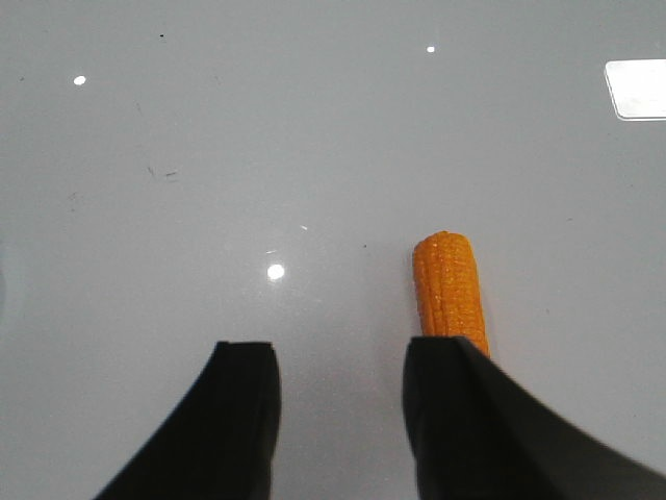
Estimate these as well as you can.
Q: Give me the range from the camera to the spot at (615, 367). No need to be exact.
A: 34 cm.
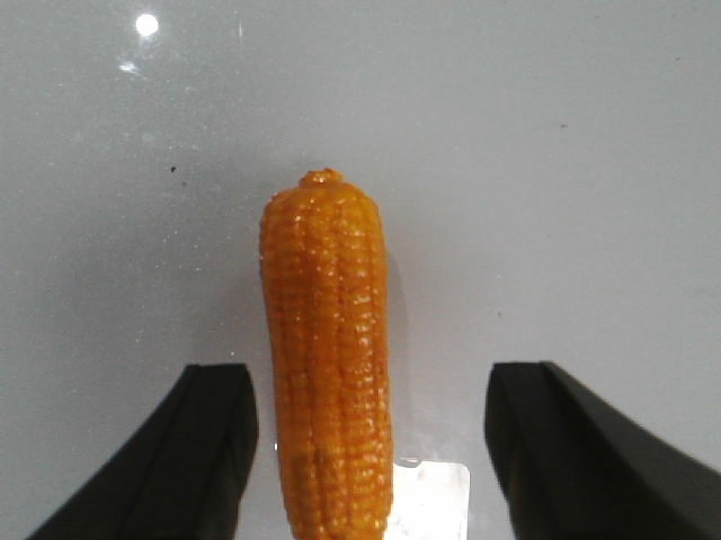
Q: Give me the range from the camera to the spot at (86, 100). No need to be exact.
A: 22 cm.
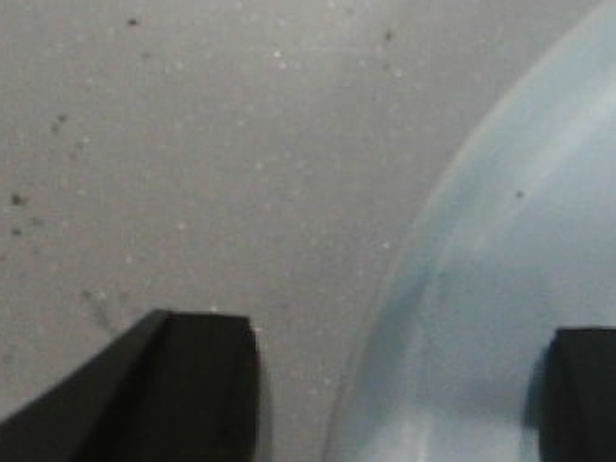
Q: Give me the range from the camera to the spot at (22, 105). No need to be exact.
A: 13 cm.
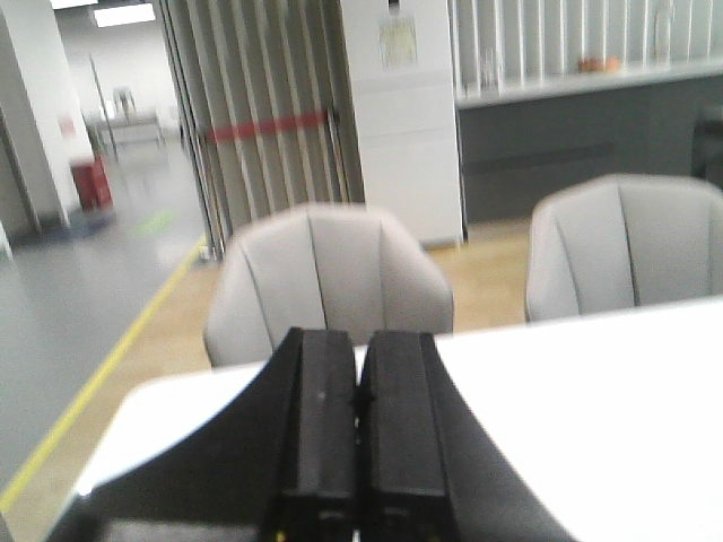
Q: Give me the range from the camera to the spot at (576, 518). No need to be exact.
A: 55 cm.
